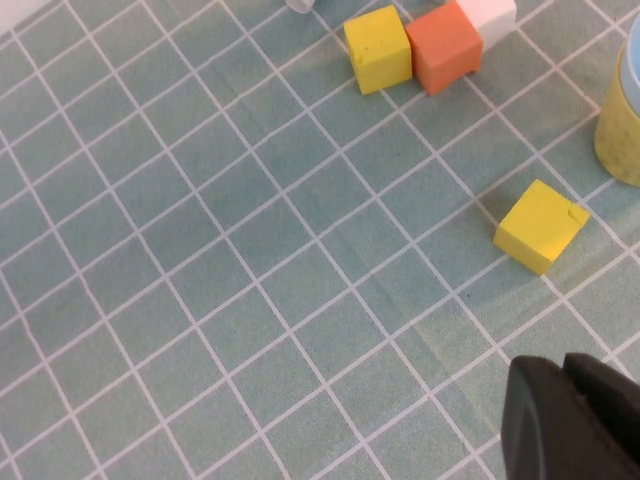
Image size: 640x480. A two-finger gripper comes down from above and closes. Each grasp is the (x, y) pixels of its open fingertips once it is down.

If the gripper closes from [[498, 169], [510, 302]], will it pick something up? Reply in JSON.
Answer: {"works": false, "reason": "slips"}

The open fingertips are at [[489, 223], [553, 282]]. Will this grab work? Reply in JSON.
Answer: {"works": true}

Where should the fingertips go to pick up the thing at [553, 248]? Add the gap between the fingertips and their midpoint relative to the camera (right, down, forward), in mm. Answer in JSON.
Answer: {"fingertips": [[495, 206], [579, 264]], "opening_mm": 57, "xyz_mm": [125, -7, 356]}

